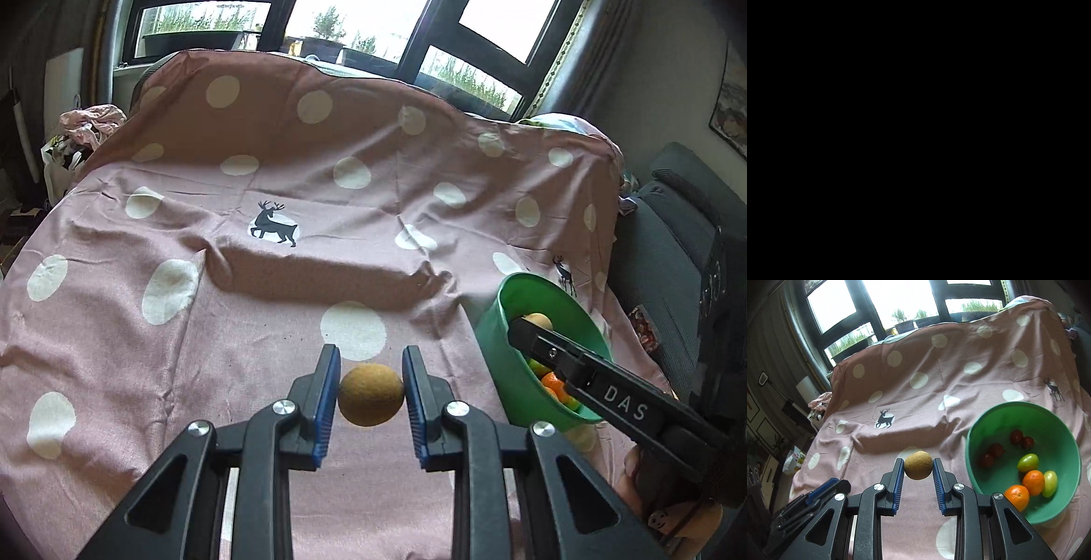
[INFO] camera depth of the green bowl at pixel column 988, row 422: 208 mm
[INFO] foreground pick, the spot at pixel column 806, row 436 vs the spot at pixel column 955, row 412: the spot at pixel column 955, row 412
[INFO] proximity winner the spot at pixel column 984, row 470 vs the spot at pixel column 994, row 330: the spot at pixel column 984, row 470
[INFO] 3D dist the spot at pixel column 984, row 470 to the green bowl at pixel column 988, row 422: 84 mm
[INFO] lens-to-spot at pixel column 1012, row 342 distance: 325 mm
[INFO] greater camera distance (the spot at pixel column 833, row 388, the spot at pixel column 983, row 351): the spot at pixel column 833, row 388
